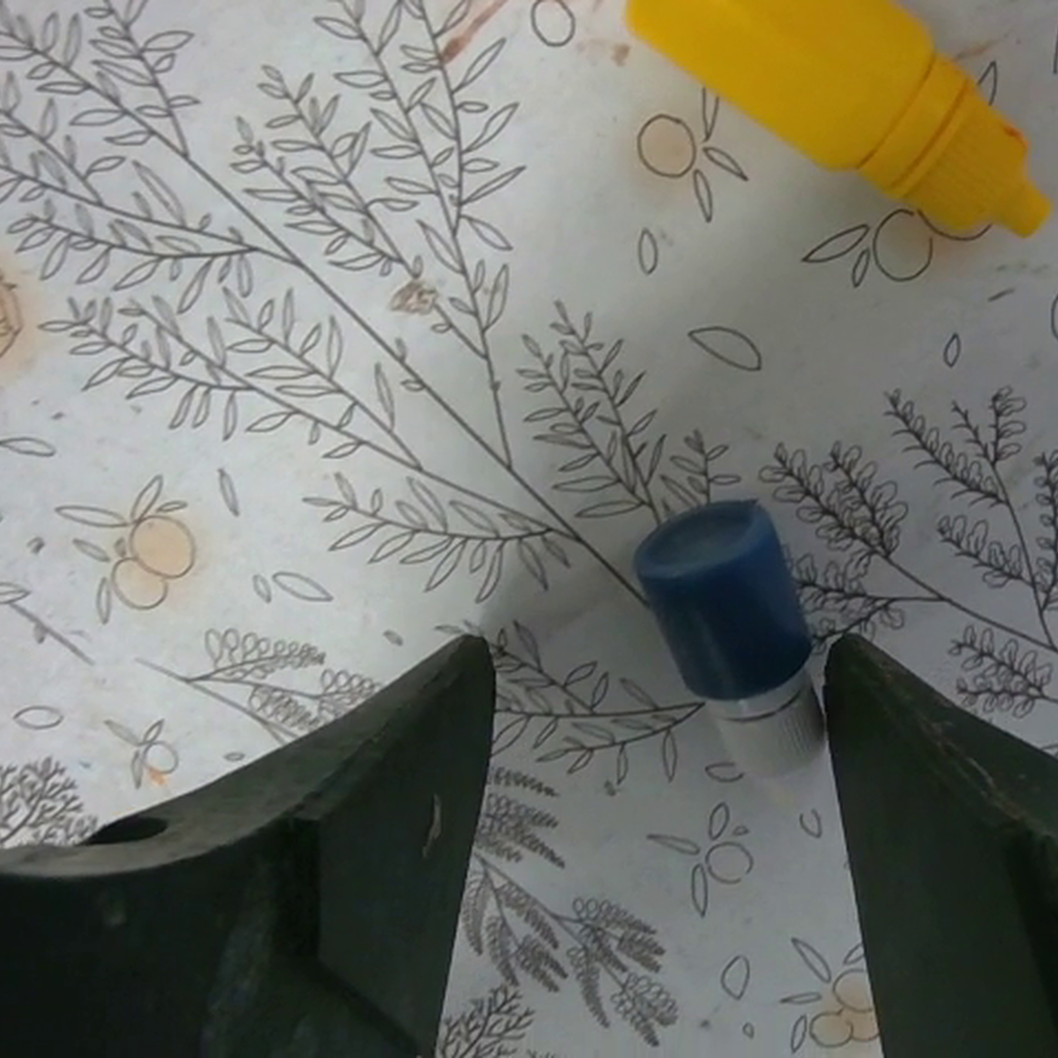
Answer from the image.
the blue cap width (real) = 2 cm
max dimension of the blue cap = 3 cm
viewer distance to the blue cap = 13 cm
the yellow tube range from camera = 12 cm
